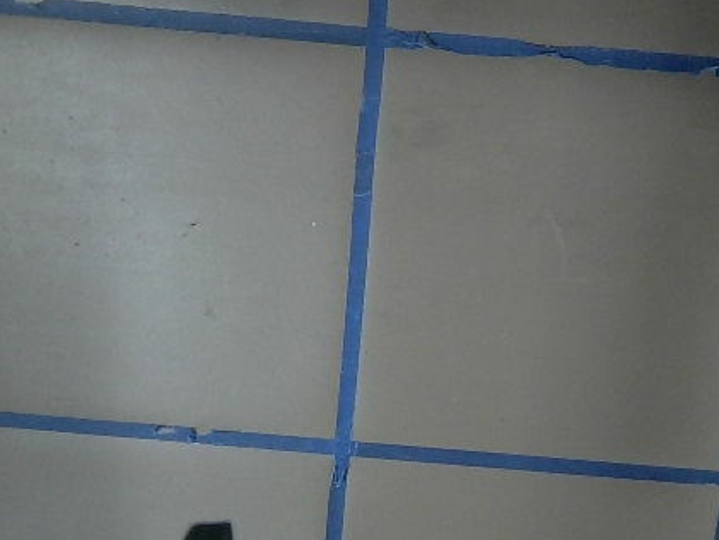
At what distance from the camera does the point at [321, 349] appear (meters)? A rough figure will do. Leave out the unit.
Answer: 0.47
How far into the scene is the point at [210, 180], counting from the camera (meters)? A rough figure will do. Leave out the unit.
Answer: 0.44
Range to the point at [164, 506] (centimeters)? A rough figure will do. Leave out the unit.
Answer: 50
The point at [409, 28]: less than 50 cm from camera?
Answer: yes
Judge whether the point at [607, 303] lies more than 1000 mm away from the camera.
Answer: no
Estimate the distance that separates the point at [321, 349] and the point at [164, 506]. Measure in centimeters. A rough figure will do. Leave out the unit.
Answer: 14
